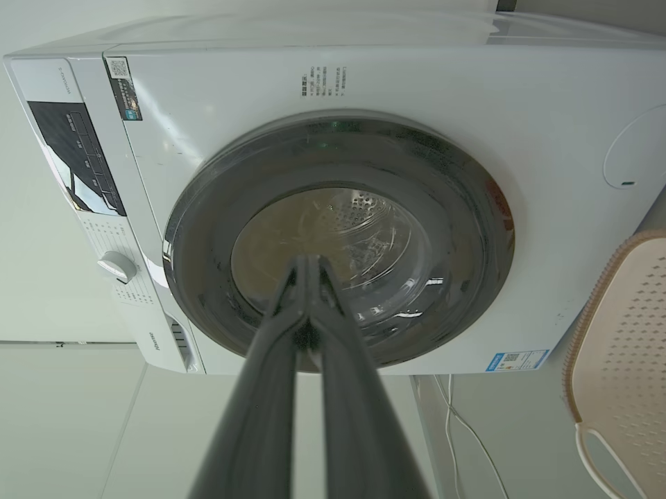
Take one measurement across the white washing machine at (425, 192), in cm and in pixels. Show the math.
Actual size: about 81.5 cm
Edge pixels: (62, 192), (658, 192)
Apparent size = 658 - 62 = 596 px
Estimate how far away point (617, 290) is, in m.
0.42
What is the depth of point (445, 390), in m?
1.30
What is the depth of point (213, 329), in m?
0.57
